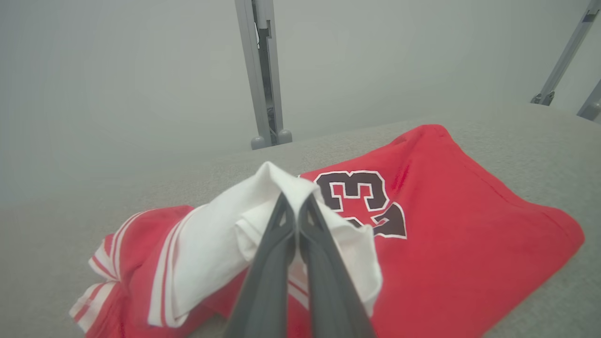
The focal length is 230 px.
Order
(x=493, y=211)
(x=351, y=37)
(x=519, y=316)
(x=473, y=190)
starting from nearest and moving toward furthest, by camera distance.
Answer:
(x=519, y=316), (x=493, y=211), (x=473, y=190), (x=351, y=37)

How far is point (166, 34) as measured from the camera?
0.433 meters

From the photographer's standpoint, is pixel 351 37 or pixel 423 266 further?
pixel 351 37

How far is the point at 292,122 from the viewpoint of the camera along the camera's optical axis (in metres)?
0.639

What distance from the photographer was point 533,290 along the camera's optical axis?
0.157 m

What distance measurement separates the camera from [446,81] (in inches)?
26.37

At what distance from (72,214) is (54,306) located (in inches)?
5.15

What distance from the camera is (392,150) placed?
0.256 m

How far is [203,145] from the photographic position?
59.6 cm

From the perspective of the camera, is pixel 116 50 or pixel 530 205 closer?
pixel 530 205

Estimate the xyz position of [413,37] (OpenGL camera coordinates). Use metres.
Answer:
(0.286, 0.361, -0.567)

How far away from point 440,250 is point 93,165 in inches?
28.42

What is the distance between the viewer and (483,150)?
1.005ft

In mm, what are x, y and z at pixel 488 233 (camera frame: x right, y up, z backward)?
(161, -45, -191)

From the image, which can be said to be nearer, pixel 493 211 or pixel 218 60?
pixel 493 211

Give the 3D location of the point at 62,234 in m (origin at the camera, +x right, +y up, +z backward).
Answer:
(-0.255, -0.057, -0.237)

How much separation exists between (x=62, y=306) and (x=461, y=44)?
2.950ft

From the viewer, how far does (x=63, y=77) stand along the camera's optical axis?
42.3cm

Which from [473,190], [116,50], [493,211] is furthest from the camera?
[116,50]

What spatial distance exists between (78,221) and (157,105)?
0.339m

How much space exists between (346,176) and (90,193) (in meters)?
0.329

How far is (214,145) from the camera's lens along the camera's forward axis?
605 mm

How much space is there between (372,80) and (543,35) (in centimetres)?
56.9
